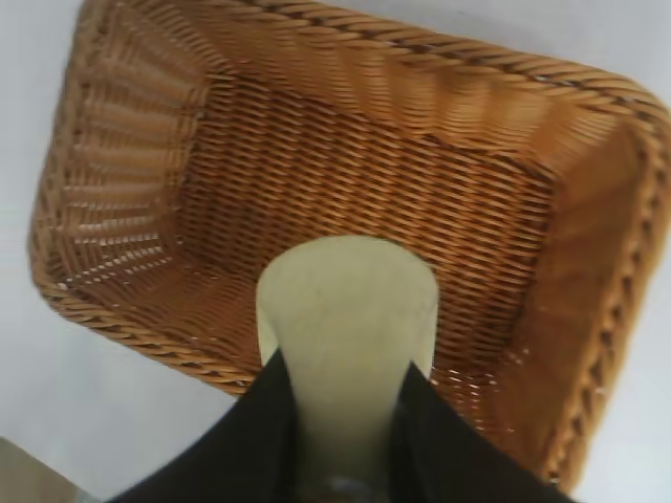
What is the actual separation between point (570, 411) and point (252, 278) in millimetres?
198

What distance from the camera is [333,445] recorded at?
0.09m

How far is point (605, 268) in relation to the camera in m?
0.22

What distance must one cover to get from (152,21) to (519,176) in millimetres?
214

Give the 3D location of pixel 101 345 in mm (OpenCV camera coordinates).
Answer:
(-176, 71, 383)

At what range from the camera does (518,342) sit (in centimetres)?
29.1

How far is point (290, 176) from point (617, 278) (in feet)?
0.63

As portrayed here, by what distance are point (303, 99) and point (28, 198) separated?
0.736ft

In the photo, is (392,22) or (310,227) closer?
(392,22)

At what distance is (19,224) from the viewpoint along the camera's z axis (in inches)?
15.40

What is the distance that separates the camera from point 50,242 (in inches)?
11.17

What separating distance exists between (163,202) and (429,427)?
29.4 centimetres

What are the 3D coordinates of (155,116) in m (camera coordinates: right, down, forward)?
(-0.112, -0.078, 0.314)

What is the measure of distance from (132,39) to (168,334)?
6.21 inches

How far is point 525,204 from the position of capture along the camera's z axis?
292 millimetres

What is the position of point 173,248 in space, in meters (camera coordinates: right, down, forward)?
(-0.112, 0.001, 0.346)

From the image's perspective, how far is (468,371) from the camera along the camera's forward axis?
306mm

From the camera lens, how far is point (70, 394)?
392 millimetres

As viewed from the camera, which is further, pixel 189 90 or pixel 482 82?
pixel 189 90

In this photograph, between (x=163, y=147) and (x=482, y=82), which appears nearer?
(x=482, y=82)

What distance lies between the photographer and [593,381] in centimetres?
21.1
